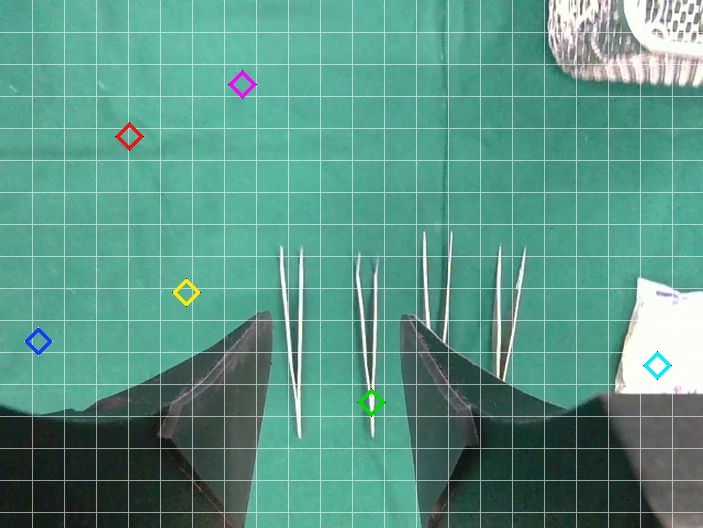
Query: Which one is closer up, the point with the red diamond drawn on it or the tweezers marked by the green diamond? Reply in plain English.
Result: Between the point with the red diamond drawn on it and the tweezers marked by the green diamond, the lens is nearest to the point with the red diamond drawn on it.
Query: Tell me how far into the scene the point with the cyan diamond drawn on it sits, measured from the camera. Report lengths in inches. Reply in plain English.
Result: The distance between the camera and the point with the cyan diamond drawn on it comes out to 11.7 inches.
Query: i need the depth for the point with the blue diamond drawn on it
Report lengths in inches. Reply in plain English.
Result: The point with the blue diamond drawn on it sits 9.2 inches from the camera.
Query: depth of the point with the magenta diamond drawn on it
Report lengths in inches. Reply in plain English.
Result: In camera coordinates, the point with the magenta diamond drawn on it has a depth of 9.1 inches.
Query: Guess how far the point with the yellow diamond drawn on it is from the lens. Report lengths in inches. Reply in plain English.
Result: The camera is separated from the point with the yellow diamond drawn on it by 9.6 inches.
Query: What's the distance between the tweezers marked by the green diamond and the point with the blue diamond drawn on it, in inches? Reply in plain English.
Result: The tweezers marked by the green diamond and the point with the blue diamond drawn on it are 7.6 inches apart.
